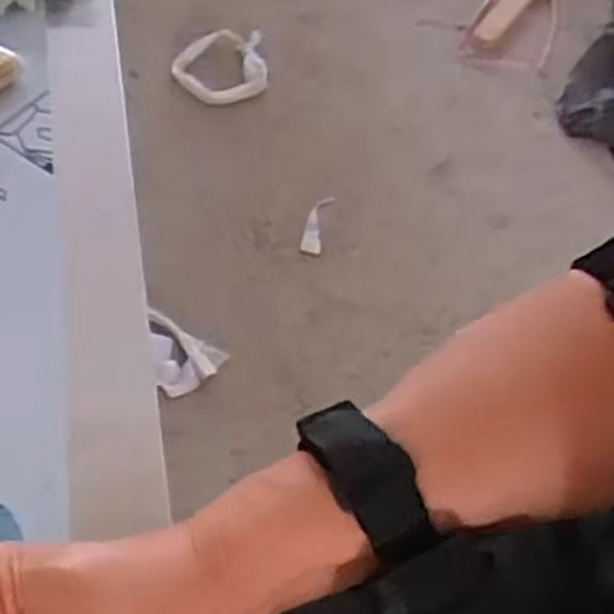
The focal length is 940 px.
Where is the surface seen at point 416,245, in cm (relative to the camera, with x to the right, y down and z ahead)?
(13.6, -7.8, 123.8)

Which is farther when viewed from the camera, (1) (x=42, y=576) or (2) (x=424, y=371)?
(2) (x=424, y=371)

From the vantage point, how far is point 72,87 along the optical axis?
26.40 inches

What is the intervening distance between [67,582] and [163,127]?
3.584 ft

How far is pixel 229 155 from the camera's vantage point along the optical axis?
129.7 centimetres

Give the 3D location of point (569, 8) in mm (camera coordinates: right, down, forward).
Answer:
(391, -453, 1507)

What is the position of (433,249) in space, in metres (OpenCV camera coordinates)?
(0.156, -0.073, 1.232)

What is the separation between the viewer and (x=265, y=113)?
135.4cm

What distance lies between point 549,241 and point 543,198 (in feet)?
0.272

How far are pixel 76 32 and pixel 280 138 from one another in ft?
2.026

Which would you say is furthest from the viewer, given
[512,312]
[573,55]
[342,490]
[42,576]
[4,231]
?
[573,55]

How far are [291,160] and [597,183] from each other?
15.70 inches

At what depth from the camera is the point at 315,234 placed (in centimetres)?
122.9

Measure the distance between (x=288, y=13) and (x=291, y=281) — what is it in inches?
19.24

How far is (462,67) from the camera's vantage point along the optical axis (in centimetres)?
142.5

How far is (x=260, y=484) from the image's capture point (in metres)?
0.319

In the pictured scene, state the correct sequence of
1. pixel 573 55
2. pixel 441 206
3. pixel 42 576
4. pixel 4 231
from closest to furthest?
pixel 42 576 → pixel 4 231 → pixel 441 206 → pixel 573 55

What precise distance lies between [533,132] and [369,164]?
0.241m

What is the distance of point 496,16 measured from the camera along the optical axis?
1.493m

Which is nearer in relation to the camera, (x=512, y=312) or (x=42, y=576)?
(x=42, y=576)

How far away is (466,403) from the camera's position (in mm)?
325

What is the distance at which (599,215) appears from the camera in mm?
1273

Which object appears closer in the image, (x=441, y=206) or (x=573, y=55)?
(x=441, y=206)
